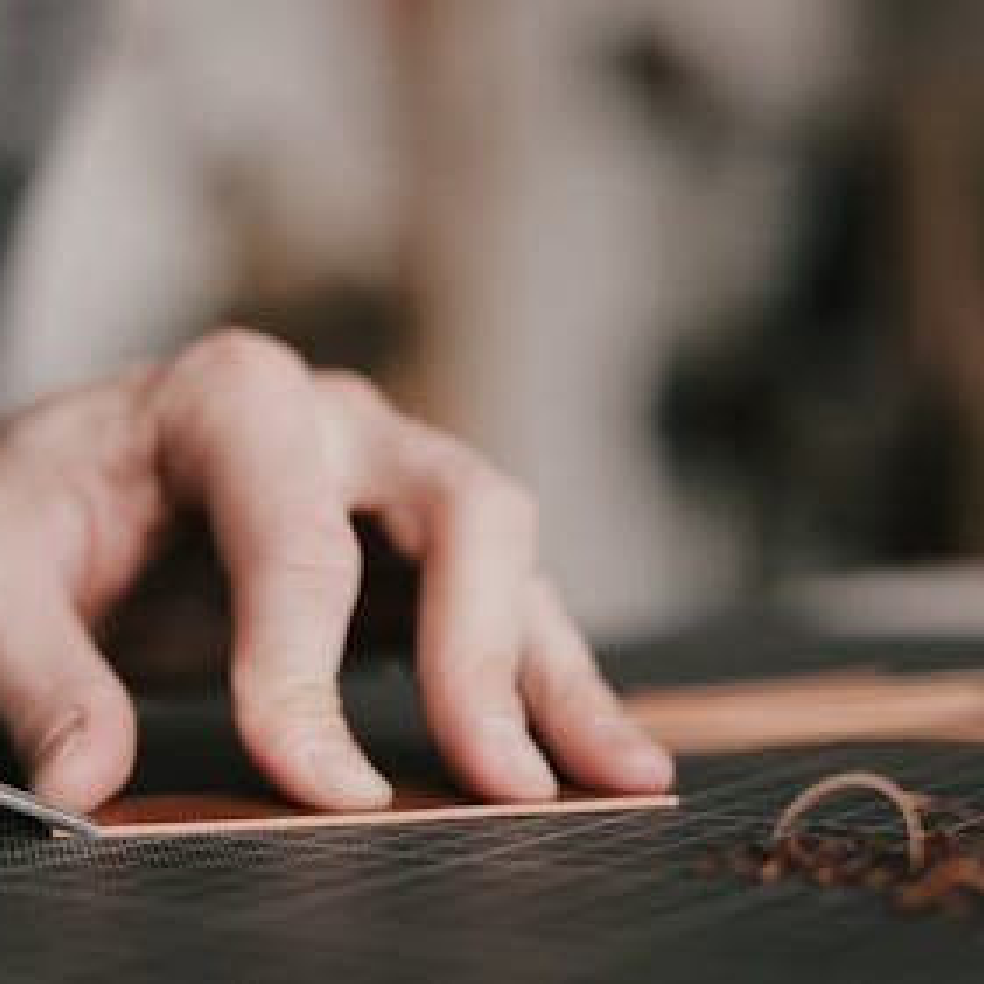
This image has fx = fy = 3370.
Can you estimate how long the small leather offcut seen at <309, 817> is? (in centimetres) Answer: 7.8 cm
